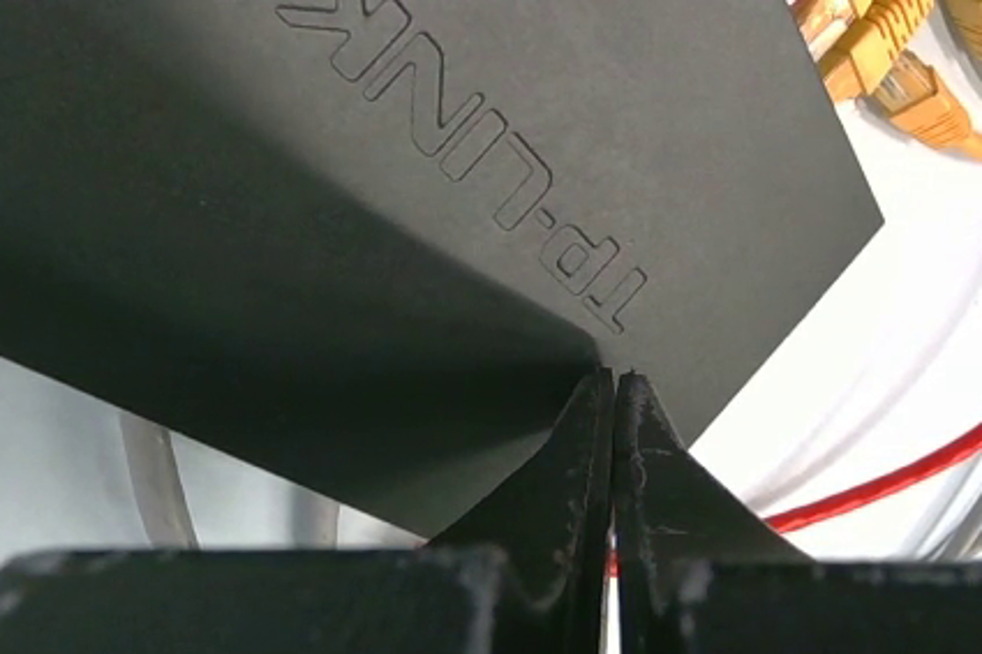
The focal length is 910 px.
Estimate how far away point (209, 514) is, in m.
0.156
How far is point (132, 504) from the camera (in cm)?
14.6
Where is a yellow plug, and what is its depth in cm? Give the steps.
Location: (913, 98)
Edge pixels: (901, 130), (945, 86)
Apparent span = sqrt((945 - 901)^2 + (130 - 86)^2) = 62 px
True span: about 1.4 cm
Depth = focal length * true span / apparent span = 910 * 1.4 / 62 = 20.5 cm
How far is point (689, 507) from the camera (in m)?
0.092
